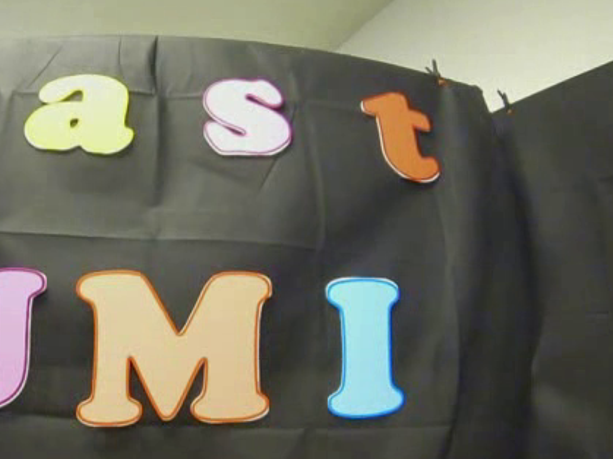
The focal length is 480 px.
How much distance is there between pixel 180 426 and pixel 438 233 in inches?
26.18

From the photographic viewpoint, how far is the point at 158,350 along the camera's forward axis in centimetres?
68.6

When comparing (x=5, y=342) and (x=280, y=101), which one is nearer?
(x=5, y=342)

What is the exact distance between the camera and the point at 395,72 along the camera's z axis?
3.609 ft

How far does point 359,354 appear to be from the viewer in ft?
2.637

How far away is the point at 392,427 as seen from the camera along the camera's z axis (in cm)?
78.1

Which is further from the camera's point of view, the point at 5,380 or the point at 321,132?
the point at 321,132

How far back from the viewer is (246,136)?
2.919ft

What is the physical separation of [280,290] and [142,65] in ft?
1.992

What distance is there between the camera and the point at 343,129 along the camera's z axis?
3.159ft

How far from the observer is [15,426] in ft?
1.845

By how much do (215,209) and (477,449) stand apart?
765 mm

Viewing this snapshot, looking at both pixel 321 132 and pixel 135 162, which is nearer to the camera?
pixel 135 162

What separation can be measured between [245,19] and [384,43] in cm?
64.7

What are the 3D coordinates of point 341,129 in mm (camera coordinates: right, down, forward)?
(89, -235, 961)

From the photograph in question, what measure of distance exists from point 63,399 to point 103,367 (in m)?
0.091

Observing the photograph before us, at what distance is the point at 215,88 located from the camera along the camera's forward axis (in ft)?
3.013

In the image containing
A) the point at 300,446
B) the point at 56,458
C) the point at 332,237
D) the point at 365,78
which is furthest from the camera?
the point at 365,78

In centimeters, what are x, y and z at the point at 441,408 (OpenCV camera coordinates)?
(29.4, 35.8, 83.1)

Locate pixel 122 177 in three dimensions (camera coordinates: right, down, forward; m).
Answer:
(-0.326, -0.115, 0.796)

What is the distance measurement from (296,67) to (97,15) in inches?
52.20

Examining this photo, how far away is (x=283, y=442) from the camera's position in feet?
2.328

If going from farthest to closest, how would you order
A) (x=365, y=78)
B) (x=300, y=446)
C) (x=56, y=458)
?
(x=365, y=78) → (x=300, y=446) → (x=56, y=458)
